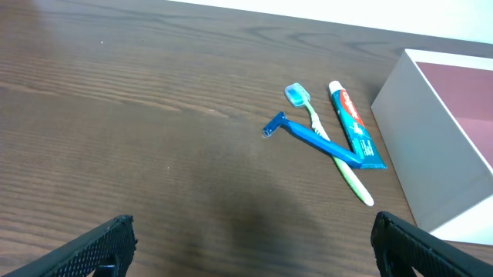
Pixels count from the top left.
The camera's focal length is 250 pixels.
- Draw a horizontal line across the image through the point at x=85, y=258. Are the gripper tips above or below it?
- In the image, the gripper tips are above the point at x=85, y=258.
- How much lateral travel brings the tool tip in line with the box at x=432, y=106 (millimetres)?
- 175 mm right, approximately.
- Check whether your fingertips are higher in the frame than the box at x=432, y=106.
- No.
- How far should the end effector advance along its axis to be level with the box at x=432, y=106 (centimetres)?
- 15.5 cm ahead.
